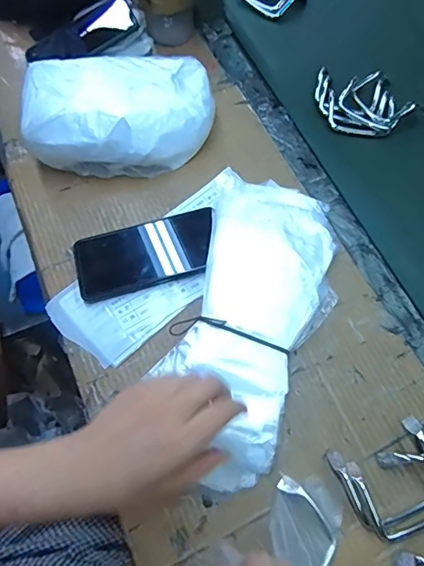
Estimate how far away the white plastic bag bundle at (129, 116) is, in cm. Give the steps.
Opposite edges: (20, 119), (215, 115)
Physical span ≈ 23.9 cm
Span in pixels = sqrt((215 - 20)^2 + (119 - 115)^2) = 195 px
Focal length ≈ 460 px
Depth = focal length * physical span / span in pixels = 460 * 23.9 / 195 = 56.4 cm
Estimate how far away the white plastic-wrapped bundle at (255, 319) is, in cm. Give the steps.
Opposite edges: (314, 199), (203, 484)
Physical span ≈ 32.0 cm
Span in pixels = sqrt((314 - 203)^2 + (484 - 199)^2) = 306 px
Depth = focal length * physical span / span in pixels = 460 * 32.0 / 306 = 48.1 cm
